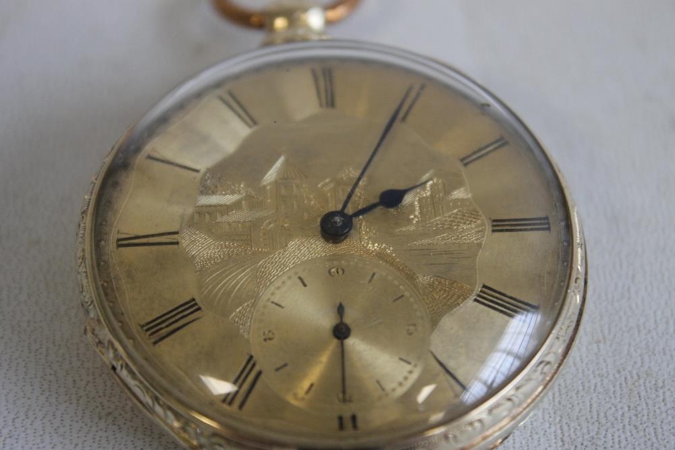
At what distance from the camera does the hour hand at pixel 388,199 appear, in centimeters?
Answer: Approximately 8.4 centimeters.
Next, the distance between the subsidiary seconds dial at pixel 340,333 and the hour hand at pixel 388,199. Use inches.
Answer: Approximately 0.5 inches.
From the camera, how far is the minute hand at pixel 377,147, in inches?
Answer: Approximately 3.4 inches.
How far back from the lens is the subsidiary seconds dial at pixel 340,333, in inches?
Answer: Approximately 3.0 inches.
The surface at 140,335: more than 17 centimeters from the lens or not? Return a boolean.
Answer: False
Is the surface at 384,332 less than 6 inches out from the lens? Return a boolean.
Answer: True
